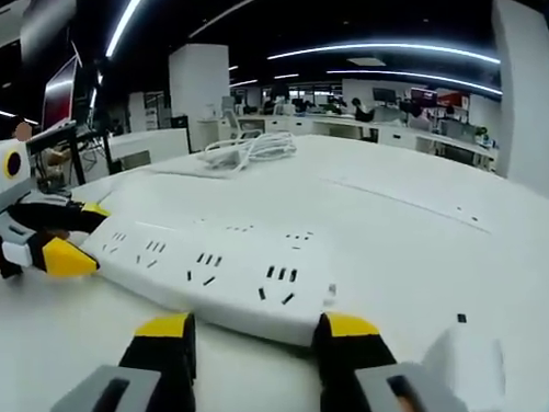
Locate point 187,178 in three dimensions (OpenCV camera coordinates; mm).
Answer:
(-162, -54, 411)

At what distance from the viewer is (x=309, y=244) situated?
0.477 feet

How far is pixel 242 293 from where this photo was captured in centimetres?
11.2

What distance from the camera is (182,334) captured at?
8.0cm

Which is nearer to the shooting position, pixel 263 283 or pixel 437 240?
pixel 263 283

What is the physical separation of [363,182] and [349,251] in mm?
208

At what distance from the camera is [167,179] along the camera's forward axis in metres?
0.416

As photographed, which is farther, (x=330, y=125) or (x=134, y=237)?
(x=330, y=125)

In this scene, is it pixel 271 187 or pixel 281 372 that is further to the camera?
pixel 271 187

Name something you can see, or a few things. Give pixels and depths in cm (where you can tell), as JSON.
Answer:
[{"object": "strip", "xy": [226, 267], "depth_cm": 12.8}, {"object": "small white block", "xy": [469, 363]}]

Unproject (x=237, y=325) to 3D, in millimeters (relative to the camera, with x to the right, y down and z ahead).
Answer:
(-19, 63, 109)

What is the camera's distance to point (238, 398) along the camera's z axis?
0.078 m

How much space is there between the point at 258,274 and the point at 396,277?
10.7 centimetres

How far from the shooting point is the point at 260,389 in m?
0.083

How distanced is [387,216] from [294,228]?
0.373 ft

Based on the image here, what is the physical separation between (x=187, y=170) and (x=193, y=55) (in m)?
4.718

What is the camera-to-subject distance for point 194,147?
4308 mm

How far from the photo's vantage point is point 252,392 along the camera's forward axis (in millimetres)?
81
